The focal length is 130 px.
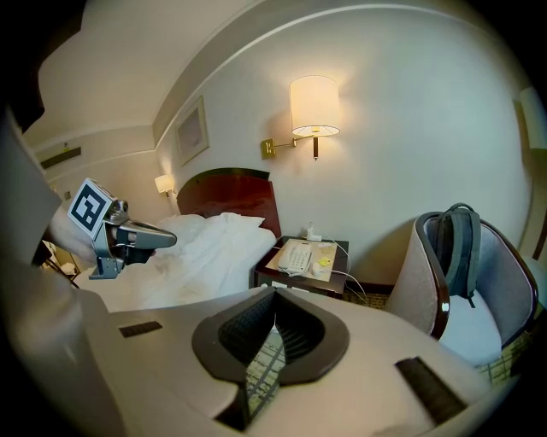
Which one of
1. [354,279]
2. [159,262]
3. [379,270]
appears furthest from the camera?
[354,279]

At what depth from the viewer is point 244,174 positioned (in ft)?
3.40

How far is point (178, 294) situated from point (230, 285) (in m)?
0.27

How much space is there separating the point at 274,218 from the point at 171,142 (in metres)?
2.10

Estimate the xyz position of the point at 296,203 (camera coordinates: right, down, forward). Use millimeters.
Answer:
(165, -133, 928)

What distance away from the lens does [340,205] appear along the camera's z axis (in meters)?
0.77

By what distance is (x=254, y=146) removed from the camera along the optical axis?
35.83 inches

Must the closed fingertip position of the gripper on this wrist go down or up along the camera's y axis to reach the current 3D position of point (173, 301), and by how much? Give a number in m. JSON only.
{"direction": "down", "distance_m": 0.286}

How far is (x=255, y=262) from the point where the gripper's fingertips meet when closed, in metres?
0.77

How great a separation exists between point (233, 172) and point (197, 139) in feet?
2.41

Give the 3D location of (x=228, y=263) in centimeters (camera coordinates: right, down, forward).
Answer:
(-24.4, 22.6, 66.6)

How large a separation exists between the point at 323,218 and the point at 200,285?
0.83m

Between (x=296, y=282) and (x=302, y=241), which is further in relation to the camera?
(x=302, y=241)

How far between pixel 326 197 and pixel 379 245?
1.626ft

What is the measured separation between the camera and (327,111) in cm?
44.6

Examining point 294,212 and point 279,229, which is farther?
point 279,229

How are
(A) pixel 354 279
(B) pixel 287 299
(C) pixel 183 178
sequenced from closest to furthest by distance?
(B) pixel 287 299 < (A) pixel 354 279 < (C) pixel 183 178

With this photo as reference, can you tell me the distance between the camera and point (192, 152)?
4.349 feet

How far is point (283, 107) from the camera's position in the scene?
2.266 feet

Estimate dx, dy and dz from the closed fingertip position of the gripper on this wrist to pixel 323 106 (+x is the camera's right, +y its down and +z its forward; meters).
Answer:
(0.228, -0.566, 0.333)

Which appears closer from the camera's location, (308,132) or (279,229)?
(308,132)

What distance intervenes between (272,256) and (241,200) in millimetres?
611

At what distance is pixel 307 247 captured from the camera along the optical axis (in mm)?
752

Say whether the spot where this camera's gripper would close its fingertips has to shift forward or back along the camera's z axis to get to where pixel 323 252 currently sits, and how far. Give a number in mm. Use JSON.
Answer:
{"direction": "forward", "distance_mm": 652}

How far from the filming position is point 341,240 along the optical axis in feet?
2.80

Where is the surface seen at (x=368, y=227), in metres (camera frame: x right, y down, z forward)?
(0.614, 0.036, 0.725)

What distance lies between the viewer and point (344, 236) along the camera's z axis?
2.726ft
